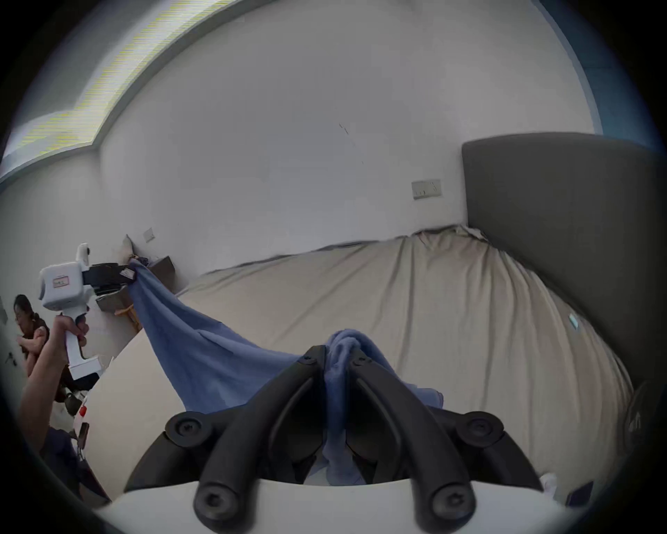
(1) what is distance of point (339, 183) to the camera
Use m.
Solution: 1.027
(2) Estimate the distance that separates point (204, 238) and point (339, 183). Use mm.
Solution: 1026
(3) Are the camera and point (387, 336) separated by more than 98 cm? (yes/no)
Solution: No.
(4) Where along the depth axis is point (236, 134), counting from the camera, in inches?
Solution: 35.9
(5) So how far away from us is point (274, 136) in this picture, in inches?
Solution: 36.3
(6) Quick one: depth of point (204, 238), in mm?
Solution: 1239
